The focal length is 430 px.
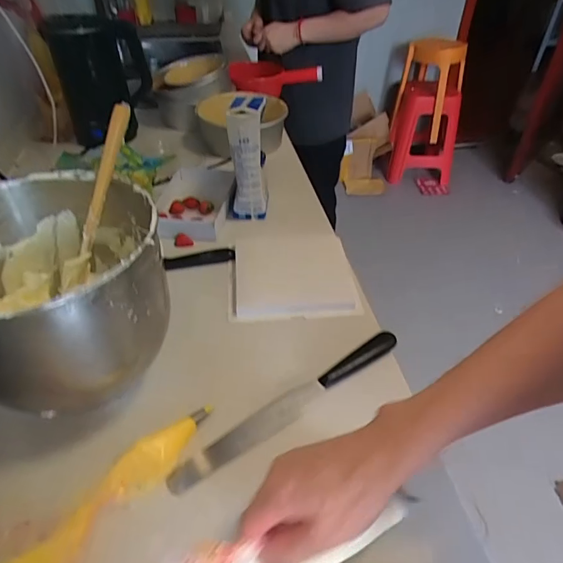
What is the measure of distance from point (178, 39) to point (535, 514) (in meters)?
2.184

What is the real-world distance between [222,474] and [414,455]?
218 millimetres

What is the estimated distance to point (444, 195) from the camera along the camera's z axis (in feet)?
8.637

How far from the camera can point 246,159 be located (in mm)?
722

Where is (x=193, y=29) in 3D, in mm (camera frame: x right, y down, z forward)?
(-378, -1080, 1845)

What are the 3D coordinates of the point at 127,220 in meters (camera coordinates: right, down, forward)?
(-0.181, -0.073, 0.508)

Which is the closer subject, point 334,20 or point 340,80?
point 334,20

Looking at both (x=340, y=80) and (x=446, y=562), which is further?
(x=340, y=80)

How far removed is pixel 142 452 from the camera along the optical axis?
1.412 ft

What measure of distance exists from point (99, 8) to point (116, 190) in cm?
170.9

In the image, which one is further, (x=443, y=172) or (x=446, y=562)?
(x=443, y=172)

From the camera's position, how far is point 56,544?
1.214 feet

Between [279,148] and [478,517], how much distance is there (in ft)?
3.657

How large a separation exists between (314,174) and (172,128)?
19.93 inches

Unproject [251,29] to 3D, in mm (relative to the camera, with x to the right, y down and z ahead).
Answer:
(-87, -721, 1231)

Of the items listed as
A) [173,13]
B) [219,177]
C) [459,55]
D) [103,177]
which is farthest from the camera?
[459,55]

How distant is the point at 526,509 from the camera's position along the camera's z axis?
118.9 centimetres

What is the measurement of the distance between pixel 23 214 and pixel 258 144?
14.99 inches

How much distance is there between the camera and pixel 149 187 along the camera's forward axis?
818 millimetres

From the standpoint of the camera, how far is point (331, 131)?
4.974 feet

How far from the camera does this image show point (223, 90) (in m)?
1.051

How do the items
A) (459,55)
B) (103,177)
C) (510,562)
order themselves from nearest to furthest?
(103,177) → (510,562) → (459,55)

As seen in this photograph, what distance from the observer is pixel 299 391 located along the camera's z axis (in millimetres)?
512
